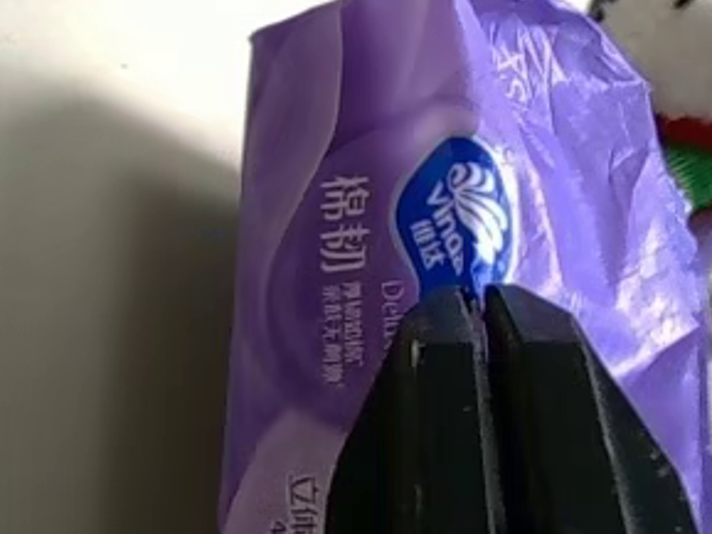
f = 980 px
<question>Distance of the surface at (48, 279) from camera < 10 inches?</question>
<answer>yes</answer>
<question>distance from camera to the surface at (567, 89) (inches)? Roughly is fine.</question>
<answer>6</answer>
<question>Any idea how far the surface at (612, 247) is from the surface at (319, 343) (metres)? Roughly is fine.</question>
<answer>0.06</answer>
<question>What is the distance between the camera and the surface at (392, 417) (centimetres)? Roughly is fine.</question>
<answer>8</answer>
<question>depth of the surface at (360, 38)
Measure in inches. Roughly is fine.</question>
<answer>6</answer>
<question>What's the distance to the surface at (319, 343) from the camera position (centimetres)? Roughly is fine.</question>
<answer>13</answer>
